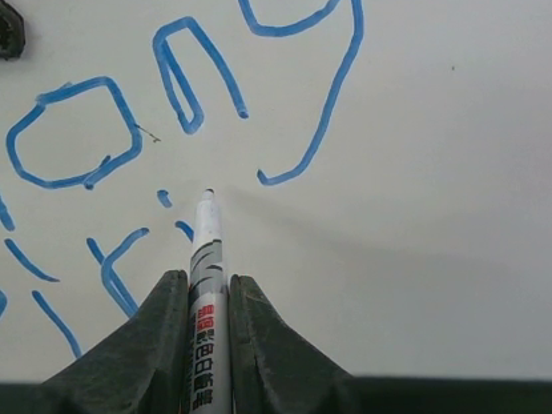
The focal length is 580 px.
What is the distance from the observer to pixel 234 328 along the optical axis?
0.104 m

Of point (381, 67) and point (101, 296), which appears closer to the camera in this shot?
point (381, 67)

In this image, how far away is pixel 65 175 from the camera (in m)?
0.193

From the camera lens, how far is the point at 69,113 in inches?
7.23

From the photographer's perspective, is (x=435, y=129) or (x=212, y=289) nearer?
(x=212, y=289)

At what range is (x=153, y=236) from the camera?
21.1 centimetres

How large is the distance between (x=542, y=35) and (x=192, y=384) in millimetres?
164

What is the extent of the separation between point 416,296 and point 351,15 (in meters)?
0.119

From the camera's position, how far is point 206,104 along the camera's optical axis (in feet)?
0.623

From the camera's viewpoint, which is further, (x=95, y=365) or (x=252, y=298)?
(x=252, y=298)

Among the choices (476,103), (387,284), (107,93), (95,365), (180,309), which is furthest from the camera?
(387,284)

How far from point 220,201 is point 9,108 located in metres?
0.078

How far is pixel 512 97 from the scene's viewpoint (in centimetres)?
20.7

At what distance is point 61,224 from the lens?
0.664ft

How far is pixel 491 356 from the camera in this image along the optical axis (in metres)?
0.268

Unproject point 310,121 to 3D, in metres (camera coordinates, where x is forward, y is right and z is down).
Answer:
(0.199, 0.011, -0.029)

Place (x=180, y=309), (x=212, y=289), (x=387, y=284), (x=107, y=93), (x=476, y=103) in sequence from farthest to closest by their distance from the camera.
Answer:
(x=387, y=284) > (x=476, y=103) > (x=107, y=93) > (x=212, y=289) > (x=180, y=309)

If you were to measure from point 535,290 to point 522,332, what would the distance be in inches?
0.89

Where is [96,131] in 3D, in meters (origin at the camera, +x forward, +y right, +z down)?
(0.188, -0.060, -0.025)

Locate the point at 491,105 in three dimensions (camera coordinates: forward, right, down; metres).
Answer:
(0.206, 0.073, -0.035)

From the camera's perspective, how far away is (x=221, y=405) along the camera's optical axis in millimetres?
99

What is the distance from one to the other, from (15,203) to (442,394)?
192mm

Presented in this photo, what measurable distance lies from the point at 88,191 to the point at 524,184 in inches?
6.31
